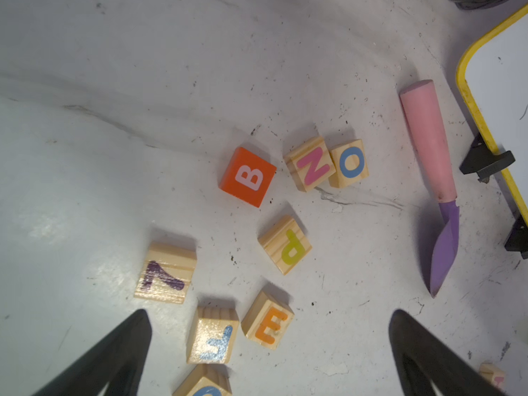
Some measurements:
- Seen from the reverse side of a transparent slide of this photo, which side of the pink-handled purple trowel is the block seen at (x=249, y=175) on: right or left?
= right
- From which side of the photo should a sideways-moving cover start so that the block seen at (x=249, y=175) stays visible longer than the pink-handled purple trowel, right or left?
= right
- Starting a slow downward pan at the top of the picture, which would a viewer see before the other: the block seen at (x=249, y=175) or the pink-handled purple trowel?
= the pink-handled purple trowel
